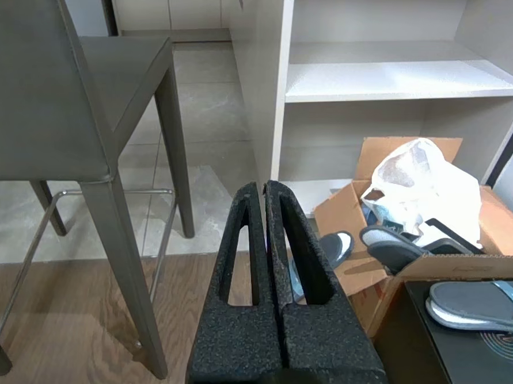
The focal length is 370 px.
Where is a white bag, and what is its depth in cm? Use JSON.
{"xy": [430, 190], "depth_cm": 79.3}
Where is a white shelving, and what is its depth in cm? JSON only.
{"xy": [402, 69], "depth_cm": 84.4}
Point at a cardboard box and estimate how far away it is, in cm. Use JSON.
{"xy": [502, 232], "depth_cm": 77.7}
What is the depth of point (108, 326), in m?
0.848
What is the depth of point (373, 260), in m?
0.713
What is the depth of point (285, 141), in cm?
117.3
